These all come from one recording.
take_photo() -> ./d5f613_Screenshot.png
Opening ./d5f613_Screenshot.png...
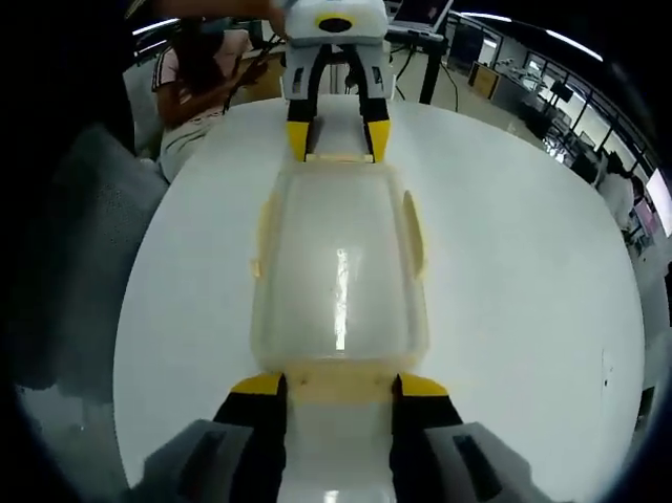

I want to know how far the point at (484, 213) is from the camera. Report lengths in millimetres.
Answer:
183 millimeters.
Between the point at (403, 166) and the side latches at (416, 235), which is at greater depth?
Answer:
The point at (403, 166).
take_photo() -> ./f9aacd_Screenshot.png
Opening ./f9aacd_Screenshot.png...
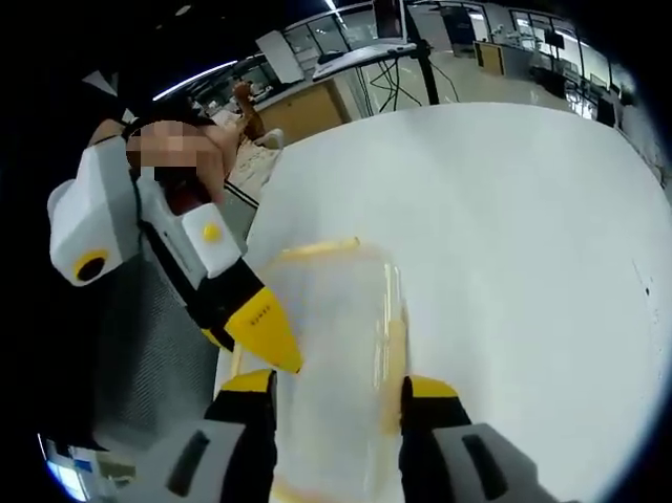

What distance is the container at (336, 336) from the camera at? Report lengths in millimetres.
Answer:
202 millimeters.
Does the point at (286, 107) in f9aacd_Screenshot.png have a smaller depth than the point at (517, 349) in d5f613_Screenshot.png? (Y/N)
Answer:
N.
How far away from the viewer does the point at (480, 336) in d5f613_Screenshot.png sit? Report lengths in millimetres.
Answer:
132 millimeters.
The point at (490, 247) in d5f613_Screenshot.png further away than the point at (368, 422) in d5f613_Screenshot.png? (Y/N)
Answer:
Y.
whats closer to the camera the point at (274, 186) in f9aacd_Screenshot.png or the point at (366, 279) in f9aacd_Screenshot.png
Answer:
The point at (366, 279) in f9aacd_Screenshot.png.
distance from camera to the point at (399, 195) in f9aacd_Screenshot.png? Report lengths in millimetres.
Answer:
259 millimeters.
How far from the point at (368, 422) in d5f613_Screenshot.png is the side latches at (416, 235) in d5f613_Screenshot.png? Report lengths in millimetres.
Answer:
136 millimeters.
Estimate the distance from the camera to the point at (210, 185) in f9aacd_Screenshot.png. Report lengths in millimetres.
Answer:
105 millimeters.
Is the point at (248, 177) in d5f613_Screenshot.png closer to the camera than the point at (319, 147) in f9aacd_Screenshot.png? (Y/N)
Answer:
Y.
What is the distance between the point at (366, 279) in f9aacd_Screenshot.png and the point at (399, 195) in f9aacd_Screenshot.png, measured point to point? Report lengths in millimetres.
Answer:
121 millimeters.
